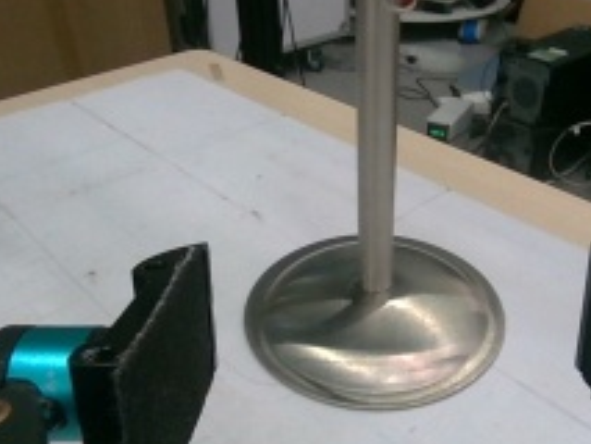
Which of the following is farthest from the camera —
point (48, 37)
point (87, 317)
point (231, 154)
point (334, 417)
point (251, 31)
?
point (48, 37)

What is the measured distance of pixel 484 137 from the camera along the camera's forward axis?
1.859 meters

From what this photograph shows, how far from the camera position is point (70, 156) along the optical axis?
0.538m

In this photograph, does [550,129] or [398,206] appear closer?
[398,206]

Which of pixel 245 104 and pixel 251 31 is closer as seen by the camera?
pixel 245 104

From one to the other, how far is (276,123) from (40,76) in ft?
5.237

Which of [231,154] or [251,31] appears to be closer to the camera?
[231,154]

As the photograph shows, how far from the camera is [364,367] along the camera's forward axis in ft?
0.989

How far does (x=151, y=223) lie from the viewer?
1.443 ft

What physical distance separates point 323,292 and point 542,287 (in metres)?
0.133

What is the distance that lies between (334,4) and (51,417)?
2600 mm

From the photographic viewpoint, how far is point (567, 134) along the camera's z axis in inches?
64.50

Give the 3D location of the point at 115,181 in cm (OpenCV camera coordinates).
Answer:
(-14.3, -3.1, 49.6)

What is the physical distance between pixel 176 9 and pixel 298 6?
0.492 metres

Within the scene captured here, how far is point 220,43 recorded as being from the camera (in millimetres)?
2179

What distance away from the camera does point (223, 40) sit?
217.8 cm

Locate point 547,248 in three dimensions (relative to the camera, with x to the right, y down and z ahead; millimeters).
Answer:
(167, 17, 387)

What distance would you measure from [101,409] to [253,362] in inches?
10.13

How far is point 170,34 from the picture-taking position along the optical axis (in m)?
2.170

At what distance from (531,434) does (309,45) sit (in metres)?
2.533

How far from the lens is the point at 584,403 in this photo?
0.279 metres

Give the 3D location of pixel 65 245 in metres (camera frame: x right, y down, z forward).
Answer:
(-0.157, 0.017, 0.423)

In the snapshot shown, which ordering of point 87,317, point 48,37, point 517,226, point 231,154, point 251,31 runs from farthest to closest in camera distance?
point 48,37
point 251,31
point 231,154
point 517,226
point 87,317
